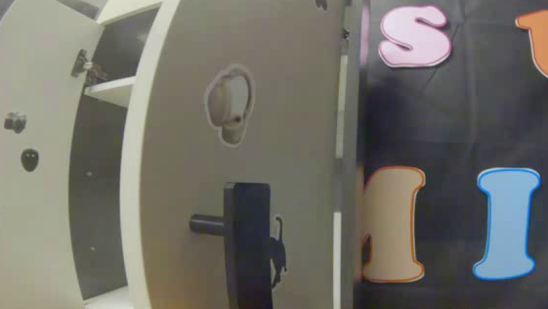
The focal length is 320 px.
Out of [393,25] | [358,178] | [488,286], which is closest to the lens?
[358,178]

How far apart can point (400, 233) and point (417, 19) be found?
2.180 feet

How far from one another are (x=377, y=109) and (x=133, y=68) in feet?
1.982

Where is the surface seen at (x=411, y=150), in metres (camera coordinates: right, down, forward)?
(0.326, -0.016, 0.691)

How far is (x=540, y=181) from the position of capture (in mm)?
548

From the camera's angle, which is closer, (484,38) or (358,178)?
(358,178)

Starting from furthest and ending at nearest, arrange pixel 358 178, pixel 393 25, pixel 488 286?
pixel 393 25
pixel 488 286
pixel 358 178

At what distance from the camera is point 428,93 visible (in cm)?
69.3

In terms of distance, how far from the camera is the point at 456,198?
0.637m

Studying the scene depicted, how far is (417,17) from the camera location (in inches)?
28.89

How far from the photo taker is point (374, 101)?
73.8cm

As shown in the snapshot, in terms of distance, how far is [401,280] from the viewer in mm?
660

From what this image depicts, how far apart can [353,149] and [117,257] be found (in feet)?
1.966

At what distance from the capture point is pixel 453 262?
2.027 feet

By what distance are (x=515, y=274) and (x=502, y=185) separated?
0.269m

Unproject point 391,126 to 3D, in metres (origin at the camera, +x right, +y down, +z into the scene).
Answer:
(0.280, -0.081, 0.715)

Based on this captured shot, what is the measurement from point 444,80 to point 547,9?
0.480 meters

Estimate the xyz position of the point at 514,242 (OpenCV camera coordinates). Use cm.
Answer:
(56.9, 23.6, 55.8)

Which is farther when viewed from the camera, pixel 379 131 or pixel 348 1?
pixel 379 131

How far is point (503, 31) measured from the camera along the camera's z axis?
2.072 ft

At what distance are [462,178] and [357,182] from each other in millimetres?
449

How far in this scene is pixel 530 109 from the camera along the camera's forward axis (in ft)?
1.905
